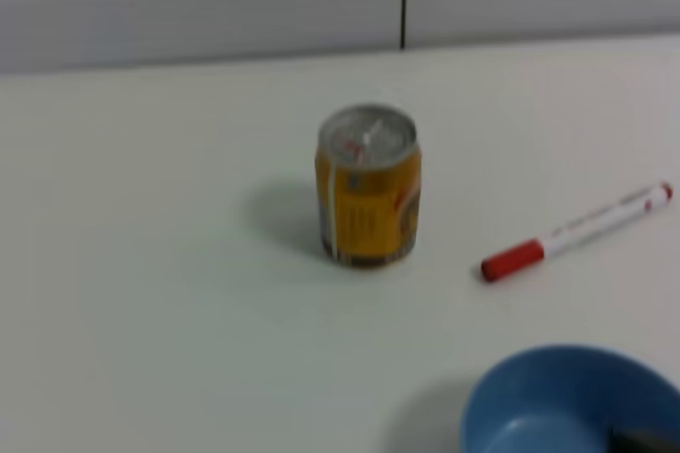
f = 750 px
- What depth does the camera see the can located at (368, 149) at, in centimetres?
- Close to 46.1 centimetres.
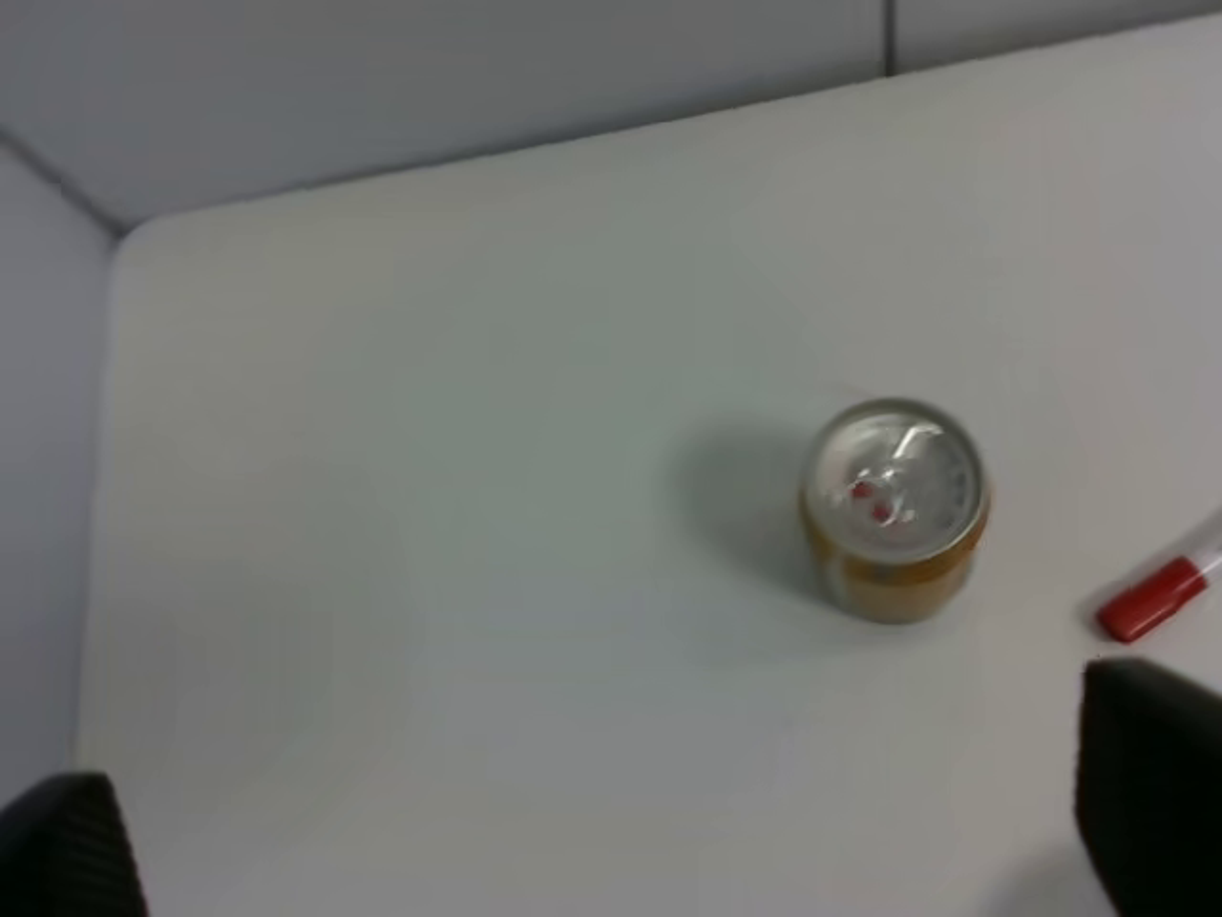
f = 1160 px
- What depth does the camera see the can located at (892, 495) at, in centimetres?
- Close to 39.9 centimetres.
